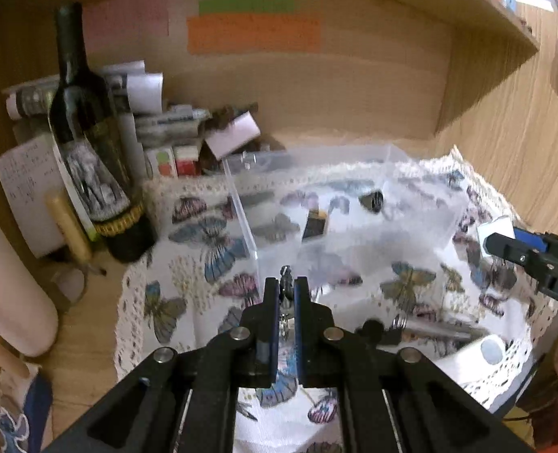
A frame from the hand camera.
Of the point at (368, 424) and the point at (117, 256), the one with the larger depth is the point at (117, 256).
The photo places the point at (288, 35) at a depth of 30 centimetres.
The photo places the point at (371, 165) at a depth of 39 centimetres.
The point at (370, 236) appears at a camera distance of 21 centimetres.
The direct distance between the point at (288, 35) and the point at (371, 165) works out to 25 centimetres.
